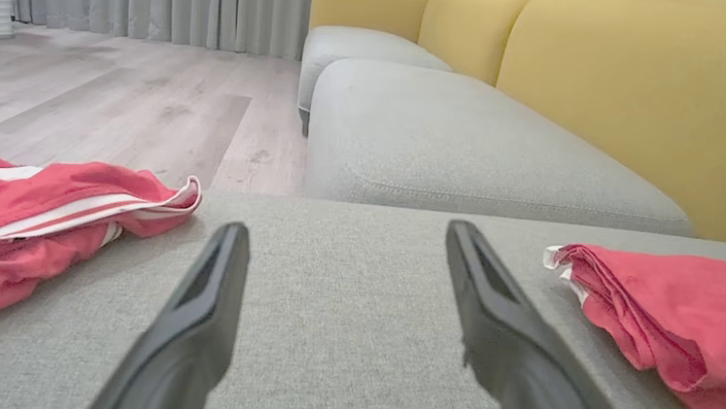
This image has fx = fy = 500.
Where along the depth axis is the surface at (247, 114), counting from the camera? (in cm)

roughly 207.9 centimetres

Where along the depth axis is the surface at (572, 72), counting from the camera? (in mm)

roughly 1254 millimetres

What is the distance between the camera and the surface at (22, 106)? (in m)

roughly 1.746 metres

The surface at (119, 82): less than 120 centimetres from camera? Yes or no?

no

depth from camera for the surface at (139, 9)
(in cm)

roughly 338.1 centimetres

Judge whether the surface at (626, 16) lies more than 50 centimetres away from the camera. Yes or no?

yes

